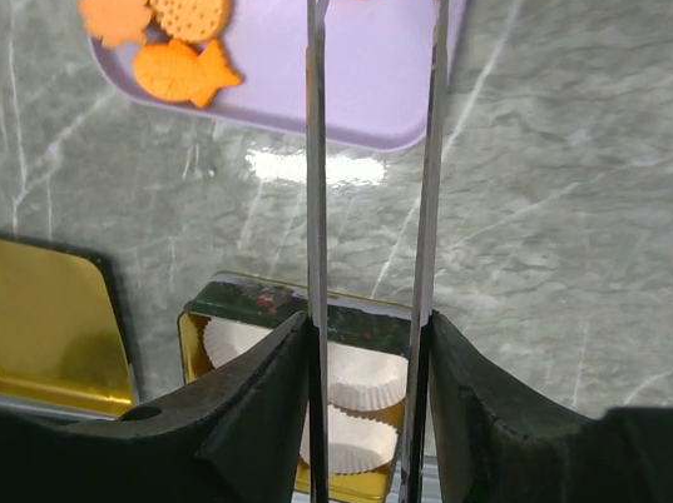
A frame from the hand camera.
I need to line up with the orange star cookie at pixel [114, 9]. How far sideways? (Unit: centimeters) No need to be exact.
15 cm to the left

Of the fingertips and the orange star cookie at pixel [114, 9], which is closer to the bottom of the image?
the fingertips

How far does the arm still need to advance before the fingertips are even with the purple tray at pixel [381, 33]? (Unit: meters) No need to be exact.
0.20 m

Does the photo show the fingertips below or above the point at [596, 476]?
above

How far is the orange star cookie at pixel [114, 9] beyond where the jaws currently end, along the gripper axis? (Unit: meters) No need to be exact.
0.21 m

